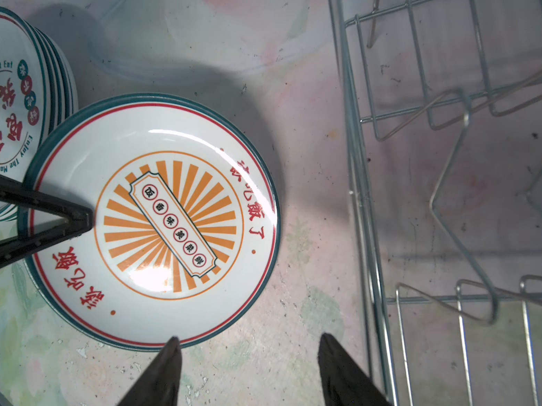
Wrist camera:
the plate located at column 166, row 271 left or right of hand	Left.
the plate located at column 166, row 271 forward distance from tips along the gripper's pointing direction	8.1 centimetres.
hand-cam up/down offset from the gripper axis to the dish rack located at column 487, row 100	Up by 8.2 centimetres.
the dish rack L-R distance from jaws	Right by 16.0 centimetres.
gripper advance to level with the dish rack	10.6 centimetres.
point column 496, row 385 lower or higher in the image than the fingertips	Lower.
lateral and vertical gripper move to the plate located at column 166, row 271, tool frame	Left by 6.0 centimetres / down by 3.0 centimetres.
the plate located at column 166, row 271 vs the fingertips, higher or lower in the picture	Higher.
